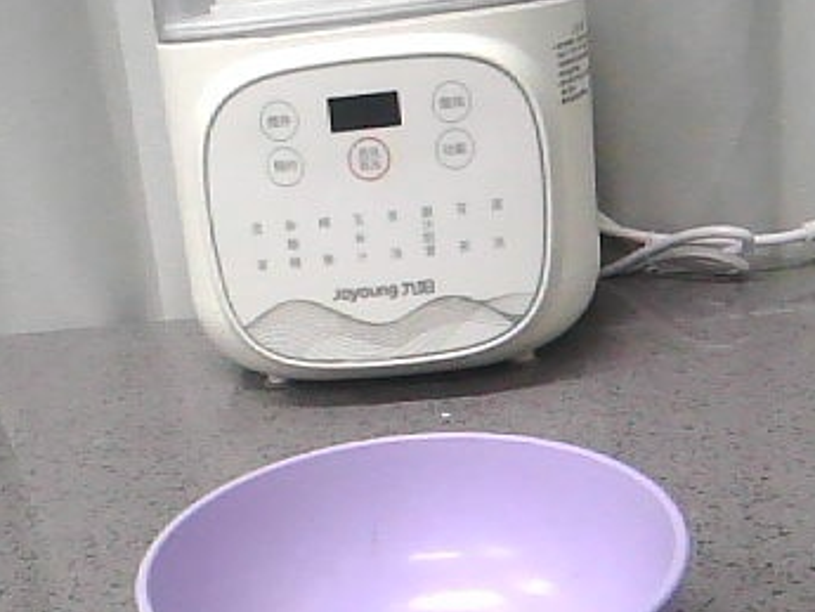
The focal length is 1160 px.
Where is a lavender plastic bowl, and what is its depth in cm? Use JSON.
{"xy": [442, 561], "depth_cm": 34.0}
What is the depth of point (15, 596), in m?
0.41
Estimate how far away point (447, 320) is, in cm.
51.7
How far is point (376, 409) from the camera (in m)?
0.54
